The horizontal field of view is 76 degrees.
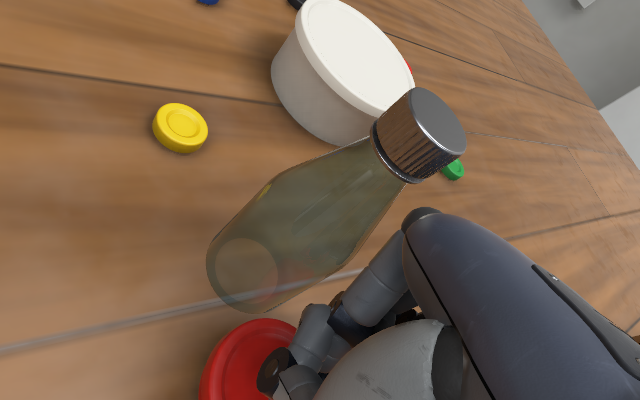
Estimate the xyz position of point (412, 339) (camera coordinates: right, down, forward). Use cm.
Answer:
(2.1, 3.2, 9.5)

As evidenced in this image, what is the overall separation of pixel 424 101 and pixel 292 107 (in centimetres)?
18.9

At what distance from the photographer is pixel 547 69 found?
3.124 ft

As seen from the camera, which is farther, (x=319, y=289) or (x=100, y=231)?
(x=319, y=289)

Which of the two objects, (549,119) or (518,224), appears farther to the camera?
(549,119)

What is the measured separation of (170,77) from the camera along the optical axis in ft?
0.873

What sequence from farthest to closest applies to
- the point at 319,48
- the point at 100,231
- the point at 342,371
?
1. the point at 319,48
2. the point at 100,231
3. the point at 342,371

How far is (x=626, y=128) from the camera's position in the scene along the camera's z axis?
1365 mm

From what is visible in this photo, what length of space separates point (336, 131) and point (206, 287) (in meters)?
0.160

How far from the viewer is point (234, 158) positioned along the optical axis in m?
0.265

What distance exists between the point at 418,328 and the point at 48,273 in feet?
0.516

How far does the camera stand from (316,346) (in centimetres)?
14.6

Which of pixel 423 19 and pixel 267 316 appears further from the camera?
pixel 423 19

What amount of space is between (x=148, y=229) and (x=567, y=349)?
0.616 ft

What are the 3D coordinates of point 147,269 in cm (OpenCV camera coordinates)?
(-8.3, 3.3, 19.9)

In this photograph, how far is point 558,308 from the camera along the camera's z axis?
0.284ft

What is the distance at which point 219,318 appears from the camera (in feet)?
0.682

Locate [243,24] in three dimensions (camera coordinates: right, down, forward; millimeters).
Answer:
(-63, -145, 341)

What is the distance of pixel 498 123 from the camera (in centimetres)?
58.5

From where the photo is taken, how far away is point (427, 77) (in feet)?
1.688

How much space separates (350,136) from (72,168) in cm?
19.4

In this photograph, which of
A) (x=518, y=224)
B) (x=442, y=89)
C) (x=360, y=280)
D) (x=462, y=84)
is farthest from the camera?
(x=462, y=84)

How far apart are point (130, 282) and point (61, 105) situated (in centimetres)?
10.1
